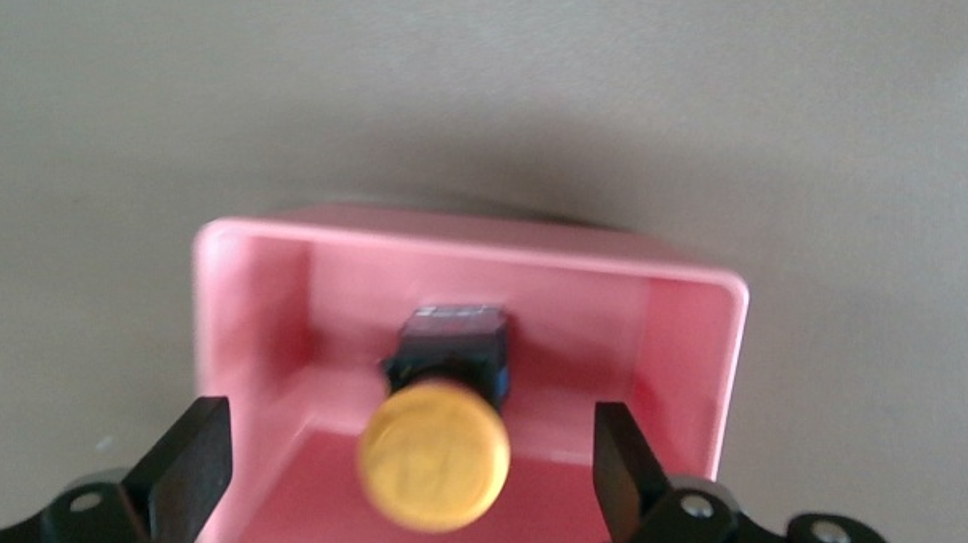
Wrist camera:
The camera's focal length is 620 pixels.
Is the pink box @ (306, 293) positioned less than 7 inches from the arm's fingertips? Yes or no?

yes

Tell me the sideways distance I'd have to cover to line up with the yellow cap. I need it in inches.

right: 0.2 inches

How much up or down, in end-effector terms, separates the jaws' aim from the yellow cap? I need it in inches.

down: 0.3 inches

What's the depth to the yellow cap? I need it in inches.

6.4 inches

